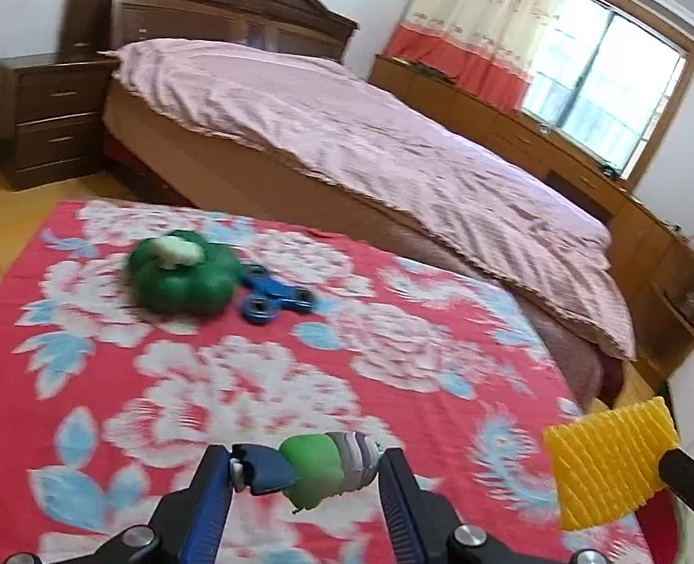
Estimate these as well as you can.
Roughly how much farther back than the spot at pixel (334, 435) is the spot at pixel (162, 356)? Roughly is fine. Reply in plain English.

The spot at pixel (162, 356) is 13 cm farther back.

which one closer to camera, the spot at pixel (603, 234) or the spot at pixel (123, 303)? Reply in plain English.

The spot at pixel (123, 303), by the look of it.

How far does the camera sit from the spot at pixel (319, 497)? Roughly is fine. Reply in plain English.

The depth is 11 cm.

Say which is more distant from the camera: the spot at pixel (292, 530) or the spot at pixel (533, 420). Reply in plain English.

The spot at pixel (533, 420), by depth.

